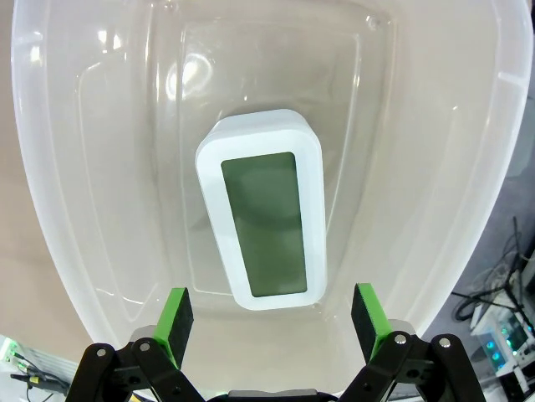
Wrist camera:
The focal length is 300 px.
Determine the physical width of the clock @ (261, 244).
Options: 13.0 centimeters | 6.9 centimeters | 46.7 centimeters | 24.6 centimeters
Answer:
6.9 centimeters
How far off is the clock @ (261, 244) from whoever took this picture?
Options: 36.8 centimeters | 19.2 centimeters
Answer:
19.2 centimeters
